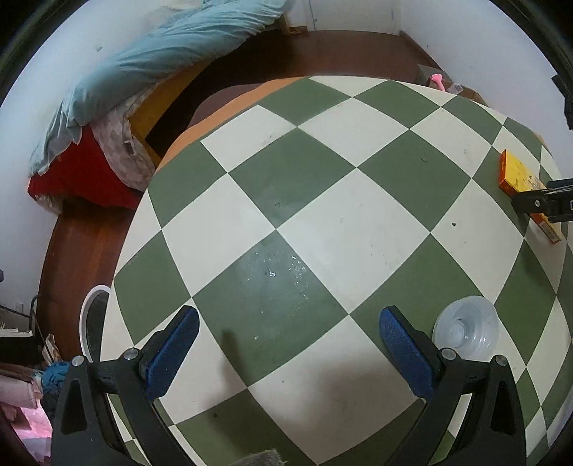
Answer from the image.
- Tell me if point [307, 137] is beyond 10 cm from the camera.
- yes
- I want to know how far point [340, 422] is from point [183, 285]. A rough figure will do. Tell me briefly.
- Just about 14 cm.
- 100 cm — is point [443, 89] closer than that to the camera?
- yes
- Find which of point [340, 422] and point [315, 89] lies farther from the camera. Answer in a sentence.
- Point [315, 89] is further away.
